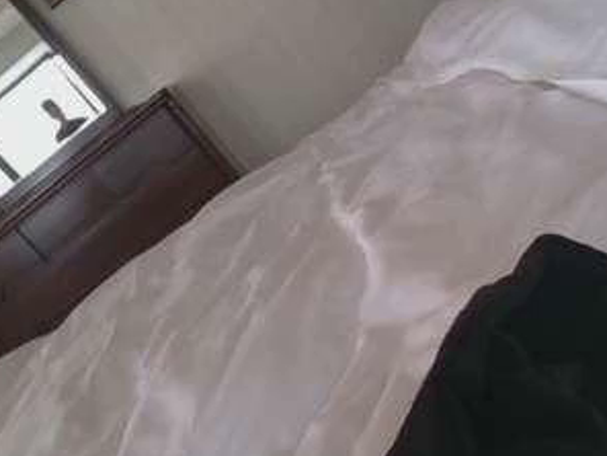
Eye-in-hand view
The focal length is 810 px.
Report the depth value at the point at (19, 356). 1.64 m
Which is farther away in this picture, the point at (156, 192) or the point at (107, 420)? the point at (156, 192)
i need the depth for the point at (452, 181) 0.69 m
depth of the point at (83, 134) 3.51 m
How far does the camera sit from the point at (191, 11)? 3.48 m
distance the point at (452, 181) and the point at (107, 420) 0.44 m
